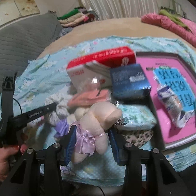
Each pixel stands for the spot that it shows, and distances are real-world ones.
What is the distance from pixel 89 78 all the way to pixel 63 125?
132 mm

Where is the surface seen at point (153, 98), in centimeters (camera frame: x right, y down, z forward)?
(13.4, -0.2, 19.4)

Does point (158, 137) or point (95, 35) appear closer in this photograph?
point (158, 137)

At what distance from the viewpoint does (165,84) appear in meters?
0.207

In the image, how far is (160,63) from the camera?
259 millimetres

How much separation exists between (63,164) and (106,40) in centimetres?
58.3

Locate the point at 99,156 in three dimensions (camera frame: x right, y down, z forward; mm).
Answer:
(5, 111, 152)

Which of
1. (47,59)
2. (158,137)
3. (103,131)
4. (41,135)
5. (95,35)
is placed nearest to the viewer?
(103,131)

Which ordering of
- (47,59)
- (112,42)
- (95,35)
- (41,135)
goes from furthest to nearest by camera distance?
(95,35), (47,59), (112,42), (41,135)

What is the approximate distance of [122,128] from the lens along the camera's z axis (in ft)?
0.465

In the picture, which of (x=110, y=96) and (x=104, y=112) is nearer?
(x=104, y=112)

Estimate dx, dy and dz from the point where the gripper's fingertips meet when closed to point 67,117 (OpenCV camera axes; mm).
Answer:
(-56, -6, 49)

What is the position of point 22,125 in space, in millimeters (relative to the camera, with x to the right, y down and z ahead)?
(-133, 47, 120)

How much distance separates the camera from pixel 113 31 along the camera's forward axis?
1.906 ft

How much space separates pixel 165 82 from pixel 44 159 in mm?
296

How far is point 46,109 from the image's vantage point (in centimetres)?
16.4

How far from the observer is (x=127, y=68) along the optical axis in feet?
0.618

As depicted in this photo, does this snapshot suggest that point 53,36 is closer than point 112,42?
No

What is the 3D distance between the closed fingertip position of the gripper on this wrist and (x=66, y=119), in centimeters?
7.2

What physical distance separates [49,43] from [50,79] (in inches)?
37.31

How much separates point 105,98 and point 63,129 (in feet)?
0.312

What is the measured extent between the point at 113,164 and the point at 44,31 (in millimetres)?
1419

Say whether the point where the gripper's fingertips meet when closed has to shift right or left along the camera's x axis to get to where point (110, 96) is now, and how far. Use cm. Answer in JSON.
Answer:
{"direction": "right", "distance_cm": 2.9}

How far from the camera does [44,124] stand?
22.2 cm

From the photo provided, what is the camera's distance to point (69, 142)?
0.261 ft

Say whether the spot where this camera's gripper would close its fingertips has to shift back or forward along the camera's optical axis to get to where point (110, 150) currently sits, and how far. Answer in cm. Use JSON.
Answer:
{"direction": "forward", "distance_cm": 2.8}

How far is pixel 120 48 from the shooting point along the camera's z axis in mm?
215
